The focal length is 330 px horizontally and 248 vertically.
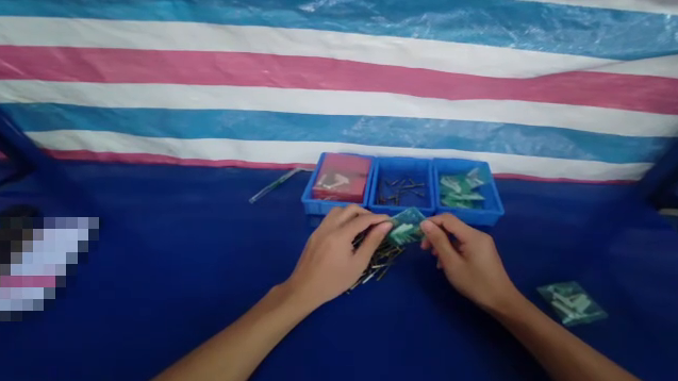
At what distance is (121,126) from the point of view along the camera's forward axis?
0.619 metres

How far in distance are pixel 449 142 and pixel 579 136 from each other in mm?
211

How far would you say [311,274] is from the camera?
397 millimetres

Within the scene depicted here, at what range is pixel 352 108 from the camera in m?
0.550

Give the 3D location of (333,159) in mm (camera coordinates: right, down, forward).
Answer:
(-8, -71, 581)

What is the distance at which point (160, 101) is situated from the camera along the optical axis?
55.7 cm

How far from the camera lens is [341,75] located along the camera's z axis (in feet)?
1.631

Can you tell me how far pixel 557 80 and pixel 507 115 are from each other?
3.92 inches

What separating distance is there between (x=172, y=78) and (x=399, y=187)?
1.449 ft

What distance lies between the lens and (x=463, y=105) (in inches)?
19.79

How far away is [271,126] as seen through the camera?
1.932ft

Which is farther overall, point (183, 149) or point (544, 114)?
point (183, 149)

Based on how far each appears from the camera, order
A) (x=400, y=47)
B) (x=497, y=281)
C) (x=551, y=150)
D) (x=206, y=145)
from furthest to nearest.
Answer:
(x=206, y=145)
(x=551, y=150)
(x=400, y=47)
(x=497, y=281)

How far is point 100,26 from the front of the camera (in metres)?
0.461

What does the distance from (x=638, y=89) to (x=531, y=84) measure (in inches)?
5.90

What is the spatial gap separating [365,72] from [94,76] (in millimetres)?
424

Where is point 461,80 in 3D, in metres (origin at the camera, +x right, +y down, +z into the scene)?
(0.188, -0.220, 0.462)

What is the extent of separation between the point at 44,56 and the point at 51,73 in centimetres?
3.4

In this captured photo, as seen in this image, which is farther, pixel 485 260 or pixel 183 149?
pixel 183 149

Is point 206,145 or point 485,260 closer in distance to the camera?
point 485,260

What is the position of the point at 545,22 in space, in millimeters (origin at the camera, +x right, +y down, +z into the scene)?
(262, -276, 352)

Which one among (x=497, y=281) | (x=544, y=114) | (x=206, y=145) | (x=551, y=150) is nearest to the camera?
(x=497, y=281)

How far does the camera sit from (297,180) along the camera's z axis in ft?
2.077
